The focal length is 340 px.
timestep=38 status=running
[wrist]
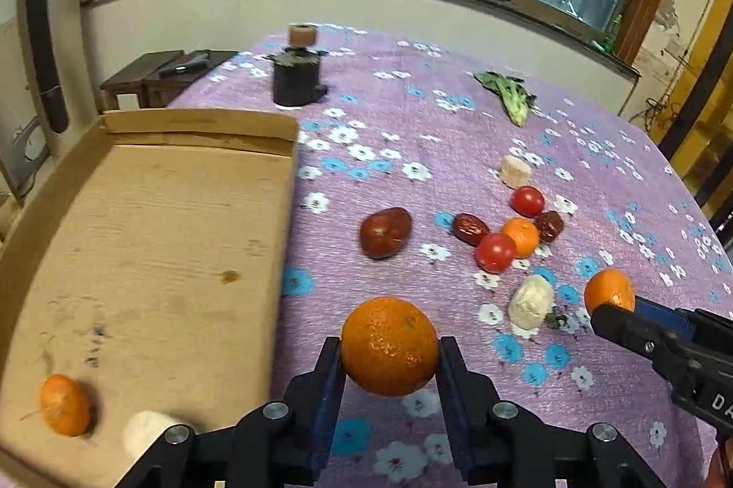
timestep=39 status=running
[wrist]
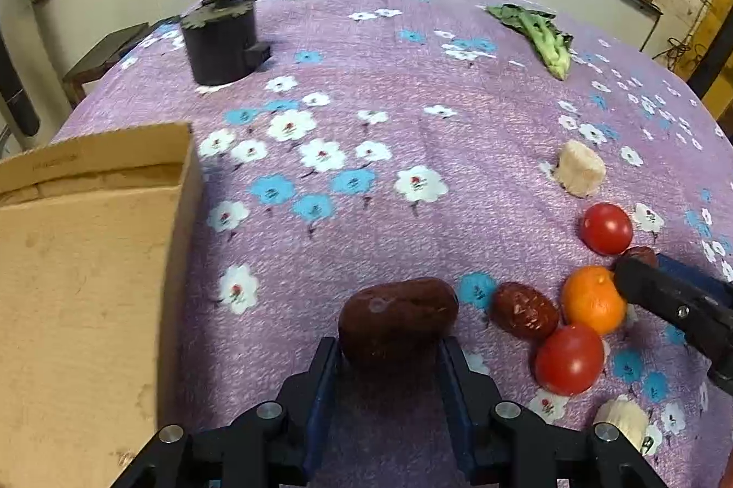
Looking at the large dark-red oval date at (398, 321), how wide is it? 28 millimetres
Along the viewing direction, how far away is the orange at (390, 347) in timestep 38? 103 millimetres
